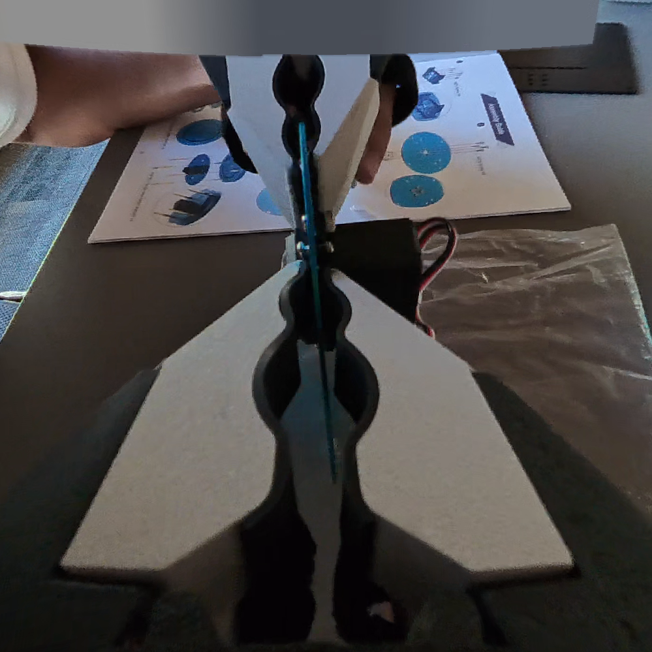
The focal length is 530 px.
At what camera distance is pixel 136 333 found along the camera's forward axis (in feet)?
0.882

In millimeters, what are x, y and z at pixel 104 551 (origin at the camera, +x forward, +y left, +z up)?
(66, 28, -28)

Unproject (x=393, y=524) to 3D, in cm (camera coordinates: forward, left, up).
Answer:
(6.9, -0.9, -2.6)

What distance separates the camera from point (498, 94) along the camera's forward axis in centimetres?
38.9

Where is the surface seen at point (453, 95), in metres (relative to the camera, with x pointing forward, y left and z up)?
(0.396, -0.096, 0.174)

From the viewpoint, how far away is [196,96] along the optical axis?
0.394 m

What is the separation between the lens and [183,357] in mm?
99

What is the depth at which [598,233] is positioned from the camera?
28.3cm

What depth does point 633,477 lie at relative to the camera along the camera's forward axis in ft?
0.632

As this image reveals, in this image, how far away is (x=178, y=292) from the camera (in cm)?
28.6

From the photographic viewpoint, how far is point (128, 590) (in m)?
0.062

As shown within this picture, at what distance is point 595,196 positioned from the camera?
12.00 inches
